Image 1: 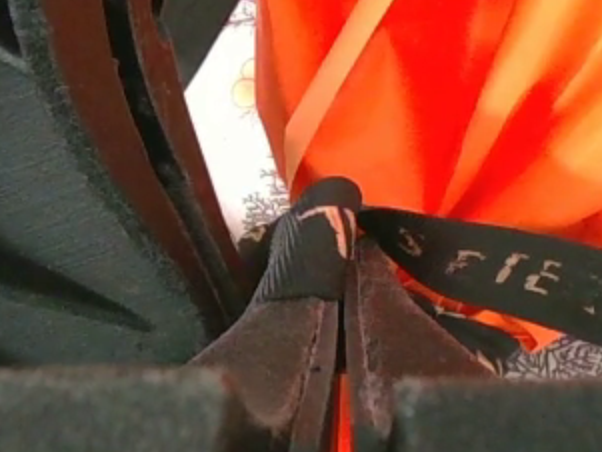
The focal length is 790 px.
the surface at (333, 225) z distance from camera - 12.3 cm
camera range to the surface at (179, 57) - 25.2 cm
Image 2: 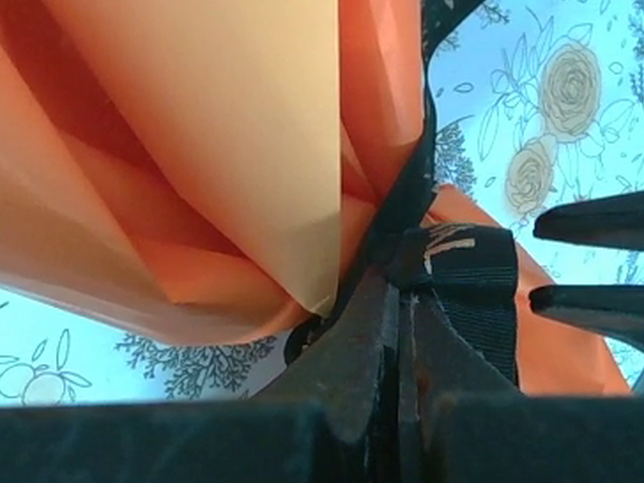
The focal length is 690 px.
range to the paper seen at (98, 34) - 11.1 cm
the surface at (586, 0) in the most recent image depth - 26.2 cm
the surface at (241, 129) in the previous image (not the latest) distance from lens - 23.9 cm
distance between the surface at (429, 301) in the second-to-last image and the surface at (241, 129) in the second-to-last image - 9.9 cm
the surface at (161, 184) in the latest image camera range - 13.9 cm
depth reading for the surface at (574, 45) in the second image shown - 26.3 cm
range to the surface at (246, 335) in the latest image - 14.7 cm
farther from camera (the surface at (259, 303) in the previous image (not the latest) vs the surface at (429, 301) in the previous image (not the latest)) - The surface at (429, 301) in the previous image (not the latest)
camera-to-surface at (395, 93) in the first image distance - 17.1 cm
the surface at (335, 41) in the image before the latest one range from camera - 16.6 cm
